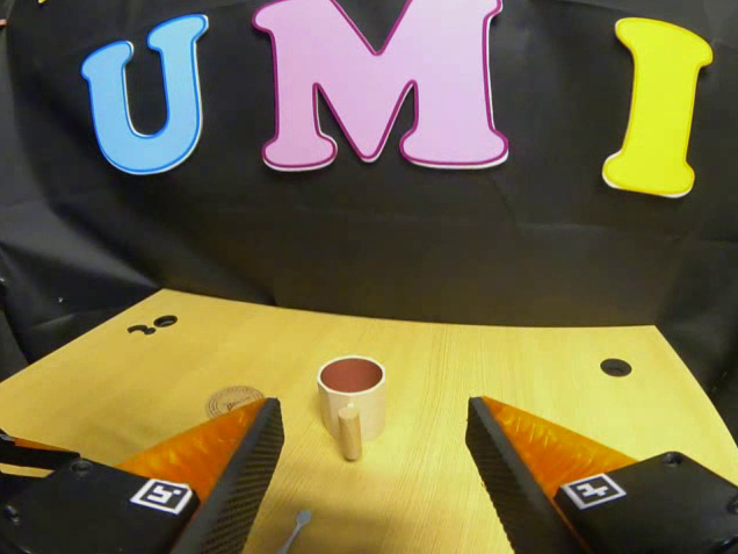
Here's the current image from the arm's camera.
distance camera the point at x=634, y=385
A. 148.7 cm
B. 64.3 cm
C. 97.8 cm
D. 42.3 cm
D.
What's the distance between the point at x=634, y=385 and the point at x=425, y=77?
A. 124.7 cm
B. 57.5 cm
B.
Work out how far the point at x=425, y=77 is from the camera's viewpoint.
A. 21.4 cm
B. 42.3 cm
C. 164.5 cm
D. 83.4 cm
B.
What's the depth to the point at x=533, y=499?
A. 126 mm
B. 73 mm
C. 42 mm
B.
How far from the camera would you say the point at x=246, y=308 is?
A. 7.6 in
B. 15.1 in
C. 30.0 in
C.
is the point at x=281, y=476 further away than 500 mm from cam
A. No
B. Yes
A.
